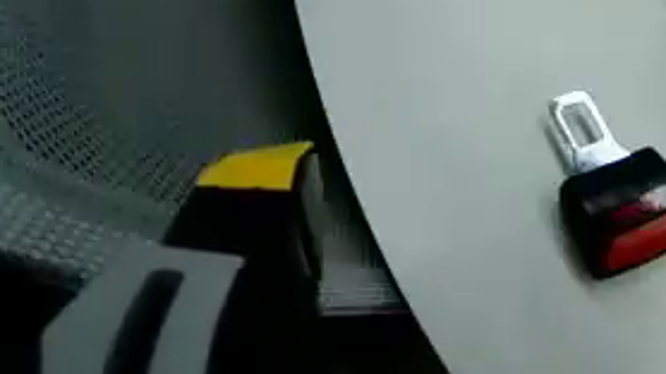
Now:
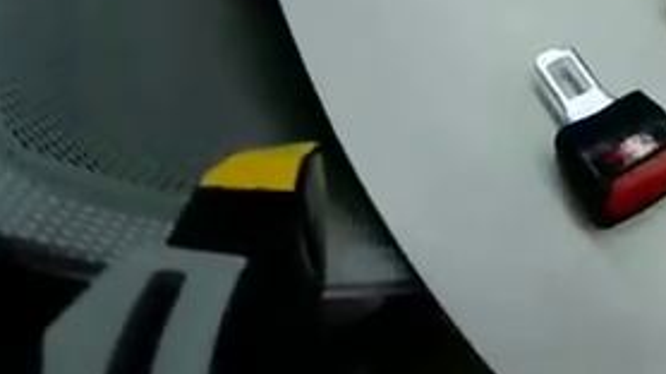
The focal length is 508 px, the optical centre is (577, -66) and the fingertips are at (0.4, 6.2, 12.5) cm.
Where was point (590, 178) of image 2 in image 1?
[591, 230]
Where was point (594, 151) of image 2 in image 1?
[599, 204]
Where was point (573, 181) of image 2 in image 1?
[574, 230]
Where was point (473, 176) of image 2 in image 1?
[473, 214]
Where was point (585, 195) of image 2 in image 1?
[585, 245]
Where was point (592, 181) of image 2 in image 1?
[594, 233]
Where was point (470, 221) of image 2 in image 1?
[466, 259]
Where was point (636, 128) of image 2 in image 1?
[643, 186]
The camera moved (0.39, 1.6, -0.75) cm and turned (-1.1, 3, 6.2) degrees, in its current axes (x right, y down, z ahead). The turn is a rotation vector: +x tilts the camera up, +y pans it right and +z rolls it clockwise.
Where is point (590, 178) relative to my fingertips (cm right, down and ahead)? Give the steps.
Match in image 1: (591, 230)
Lens distortion: too large to triangulate
Depth ≈ 18.9 cm
Right of the camera ≈ 0.5 cm
Down from the camera ≈ 9.9 cm
From the fingertips = (right, down, depth) - fingertips = (0.5, 9.9, 18.9) - (0.4, 6.2, 12.5) = (0.1, 3.7, 6.4) cm
Would closing now pinch that exact spot? no
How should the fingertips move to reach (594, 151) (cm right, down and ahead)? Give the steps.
Match in image 1: (599, 204)
Lens distortion: too large to triangulate
Depth ≈ 19.4 cm
Right of the camera ≈ 0.7 cm
Down from the camera ≈ 8.9 cm
From the fingertips = (right, down, depth) - fingertips = (0.7, 8.9, 19.4) - (0.4, 6.2, 12.5) = (0.3, 2.7, 6.9) cm
Would closing now pinch that exact spot? no
